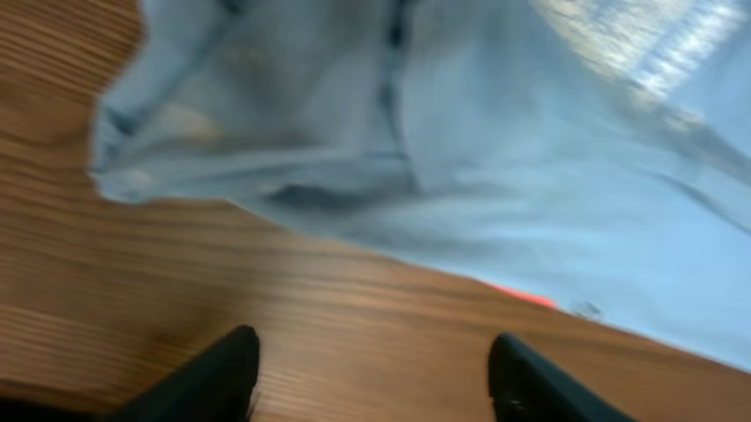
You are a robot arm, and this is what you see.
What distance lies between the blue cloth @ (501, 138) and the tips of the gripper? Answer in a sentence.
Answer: The straight-line distance between the gripper tips and the blue cloth @ (501, 138) is 10.0 cm.
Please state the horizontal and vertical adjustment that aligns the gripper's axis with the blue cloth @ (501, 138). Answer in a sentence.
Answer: To line the gripper up with the blue cloth @ (501, 138) in its own frame, it should move 5.1 cm right and 3.1 cm up.
